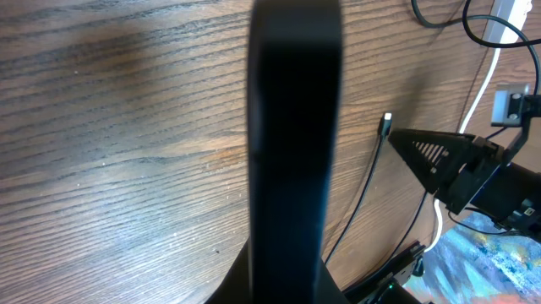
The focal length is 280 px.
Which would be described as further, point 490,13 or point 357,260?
point 357,260

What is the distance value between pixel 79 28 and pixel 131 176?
0.096 metres

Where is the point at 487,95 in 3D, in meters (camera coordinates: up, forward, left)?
(0.102, 0.483, -0.384)

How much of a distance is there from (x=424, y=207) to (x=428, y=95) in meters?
0.274

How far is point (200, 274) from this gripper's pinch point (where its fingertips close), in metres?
0.208

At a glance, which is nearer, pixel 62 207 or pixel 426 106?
pixel 62 207

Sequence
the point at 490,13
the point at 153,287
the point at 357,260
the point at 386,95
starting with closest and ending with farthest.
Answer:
the point at 153,287
the point at 386,95
the point at 490,13
the point at 357,260

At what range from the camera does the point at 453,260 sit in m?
0.989

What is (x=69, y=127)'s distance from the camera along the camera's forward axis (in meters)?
0.159

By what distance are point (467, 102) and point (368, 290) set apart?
373mm

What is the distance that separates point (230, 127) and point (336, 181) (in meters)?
0.169

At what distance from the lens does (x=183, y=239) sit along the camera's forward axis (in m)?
0.240

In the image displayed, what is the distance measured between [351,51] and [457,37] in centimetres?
20.0

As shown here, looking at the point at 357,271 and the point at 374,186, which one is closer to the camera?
the point at 374,186

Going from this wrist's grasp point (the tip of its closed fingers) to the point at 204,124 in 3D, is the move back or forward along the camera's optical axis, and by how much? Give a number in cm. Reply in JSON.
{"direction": "forward", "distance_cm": 11.1}

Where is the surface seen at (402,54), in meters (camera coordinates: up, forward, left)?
(0.109, 0.304, -0.146)

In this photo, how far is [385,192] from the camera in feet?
1.379

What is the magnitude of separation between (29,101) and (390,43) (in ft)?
0.993

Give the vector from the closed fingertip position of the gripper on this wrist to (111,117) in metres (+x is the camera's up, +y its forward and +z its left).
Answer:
(0.055, 0.074, 0.098)

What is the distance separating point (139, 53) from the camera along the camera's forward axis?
16.4 centimetres

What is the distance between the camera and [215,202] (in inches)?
9.55

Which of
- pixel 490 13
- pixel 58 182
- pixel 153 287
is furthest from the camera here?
pixel 490 13

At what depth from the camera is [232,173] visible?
240 millimetres

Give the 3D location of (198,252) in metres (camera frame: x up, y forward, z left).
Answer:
(-0.094, 0.257, 0.069)

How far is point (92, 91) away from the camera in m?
0.158

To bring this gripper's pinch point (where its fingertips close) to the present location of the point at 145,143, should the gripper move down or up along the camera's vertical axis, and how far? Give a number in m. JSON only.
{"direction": "up", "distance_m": 0.040}

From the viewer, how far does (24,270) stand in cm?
17.8
